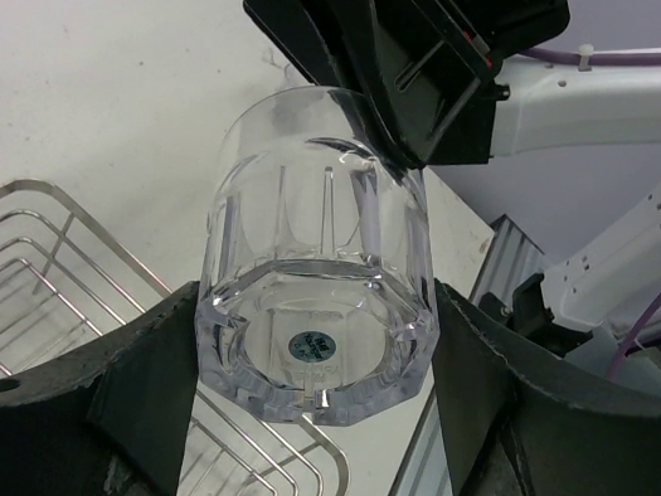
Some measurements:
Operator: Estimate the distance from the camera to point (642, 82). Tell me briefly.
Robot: Somewhere near 29.9 cm.
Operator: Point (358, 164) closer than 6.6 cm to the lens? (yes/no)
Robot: No.
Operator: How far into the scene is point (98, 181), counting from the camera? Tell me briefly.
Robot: Somewhere near 48.2 cm.
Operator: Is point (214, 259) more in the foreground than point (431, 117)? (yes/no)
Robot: Yes.
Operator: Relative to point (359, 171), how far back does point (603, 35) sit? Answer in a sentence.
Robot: Point (603, 35) sits 47.7 cm further back.
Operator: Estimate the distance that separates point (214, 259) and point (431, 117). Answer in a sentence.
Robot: It comes to 11.1 cm.
